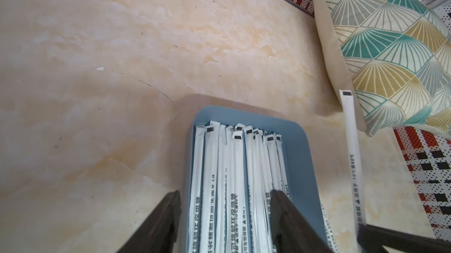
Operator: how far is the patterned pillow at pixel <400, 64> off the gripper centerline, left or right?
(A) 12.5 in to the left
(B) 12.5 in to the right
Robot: B
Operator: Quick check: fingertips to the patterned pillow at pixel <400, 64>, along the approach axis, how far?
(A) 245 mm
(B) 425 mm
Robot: A
